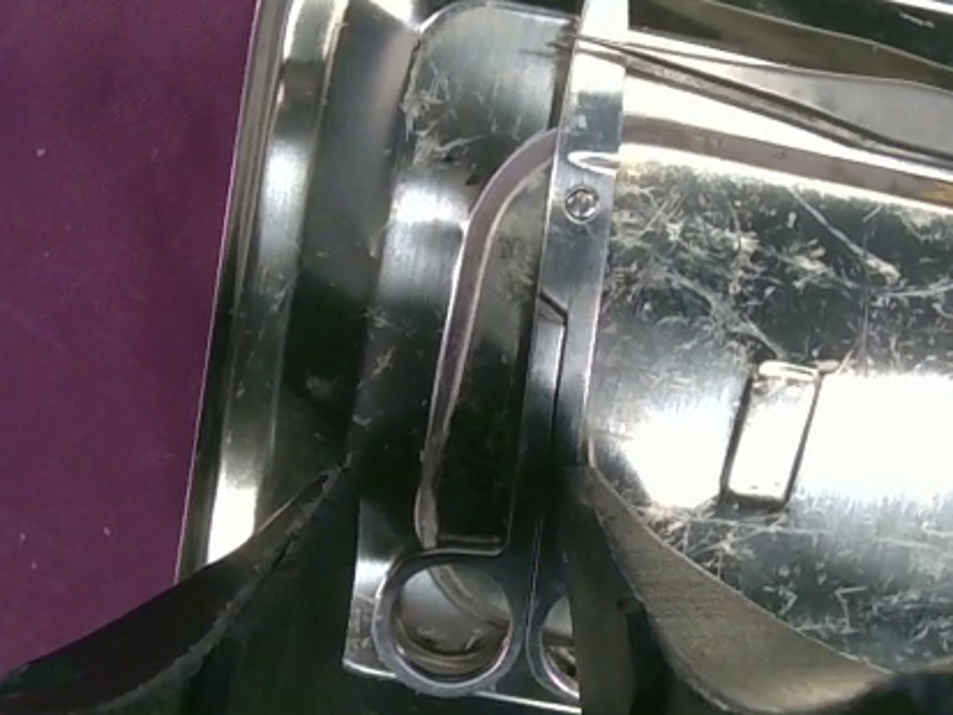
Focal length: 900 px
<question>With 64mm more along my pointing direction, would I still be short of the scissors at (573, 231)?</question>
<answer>no</answer>
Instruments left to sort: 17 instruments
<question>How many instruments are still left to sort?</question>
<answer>There are 17 instruments left to sort.</answer>
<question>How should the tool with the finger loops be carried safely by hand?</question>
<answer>Closed, with the blades pointing down</answer>
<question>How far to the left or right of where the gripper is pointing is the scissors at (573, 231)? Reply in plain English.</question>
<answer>To line the gripper up with the scissors at (573, 231), it needs to move 18mm right.</answer>
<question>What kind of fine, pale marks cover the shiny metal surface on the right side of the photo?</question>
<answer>Scratches</answer>
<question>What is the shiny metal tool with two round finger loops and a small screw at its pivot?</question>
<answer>It is a pair of scissors.</answer>
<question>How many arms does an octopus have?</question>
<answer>An octopus has eight arms.</answer>
